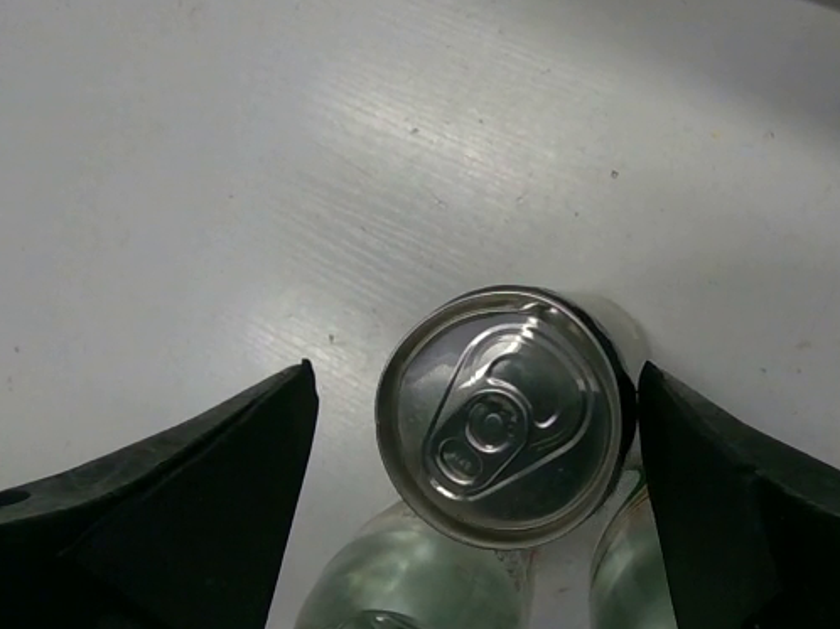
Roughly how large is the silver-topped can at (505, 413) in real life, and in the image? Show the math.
Real size ≈ 5.6 cm
Edges: (489, 547), (521, 287)
Apparent size = √((521 − 489)² + (547 − 287)²) = 262 px
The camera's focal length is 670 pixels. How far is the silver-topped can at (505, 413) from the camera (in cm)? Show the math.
Depth = focal length × real size / apparent size = 670 × 5.6 / 262 = 14.3 cm
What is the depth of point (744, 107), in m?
0.27
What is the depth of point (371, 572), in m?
0.18
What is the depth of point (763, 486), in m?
0.08
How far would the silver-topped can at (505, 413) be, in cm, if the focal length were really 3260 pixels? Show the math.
Depth = focal length × real size / apparent size = 3260 × 5.6 / 262 = 69.7 cm
